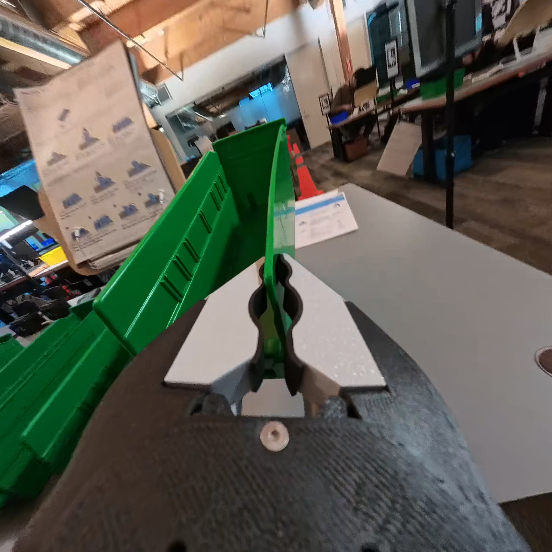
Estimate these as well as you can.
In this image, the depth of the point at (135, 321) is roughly 0.15 meters.
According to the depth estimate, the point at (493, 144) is 2.24 meters from the camera.
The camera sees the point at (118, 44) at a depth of 0.52 meters.
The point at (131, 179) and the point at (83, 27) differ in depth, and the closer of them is the point at (131, 179).
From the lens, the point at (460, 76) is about 1.73 meters away.
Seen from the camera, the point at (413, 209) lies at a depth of 1.94 meters.
